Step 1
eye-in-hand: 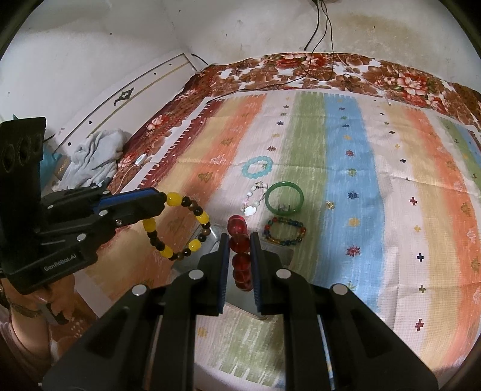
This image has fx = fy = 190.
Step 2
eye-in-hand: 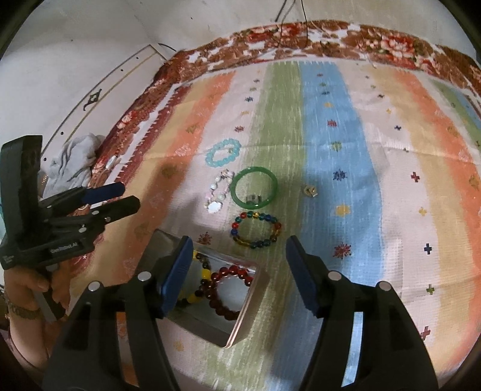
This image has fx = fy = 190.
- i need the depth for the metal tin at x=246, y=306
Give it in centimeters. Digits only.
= 14.6
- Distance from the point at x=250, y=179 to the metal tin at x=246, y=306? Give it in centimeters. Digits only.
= 19.9
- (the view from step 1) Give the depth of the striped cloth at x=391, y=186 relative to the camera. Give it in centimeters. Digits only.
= 27.9
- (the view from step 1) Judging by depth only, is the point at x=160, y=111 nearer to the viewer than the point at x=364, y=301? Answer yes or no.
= No.
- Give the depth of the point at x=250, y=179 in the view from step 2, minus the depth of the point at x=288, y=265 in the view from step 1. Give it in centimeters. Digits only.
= 3.9
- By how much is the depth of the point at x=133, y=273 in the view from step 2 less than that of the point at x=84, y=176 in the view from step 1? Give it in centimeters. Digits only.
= 21.8
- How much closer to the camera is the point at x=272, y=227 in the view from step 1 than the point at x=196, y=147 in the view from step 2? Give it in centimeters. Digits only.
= 7.7
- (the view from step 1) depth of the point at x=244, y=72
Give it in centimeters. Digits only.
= 84.0
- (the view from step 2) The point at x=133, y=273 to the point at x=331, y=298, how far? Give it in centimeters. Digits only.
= 31.5
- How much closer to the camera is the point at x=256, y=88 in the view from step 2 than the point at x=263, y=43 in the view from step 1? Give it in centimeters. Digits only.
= 38.0
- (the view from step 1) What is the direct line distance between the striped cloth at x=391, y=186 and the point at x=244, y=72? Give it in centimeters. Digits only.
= 89.5
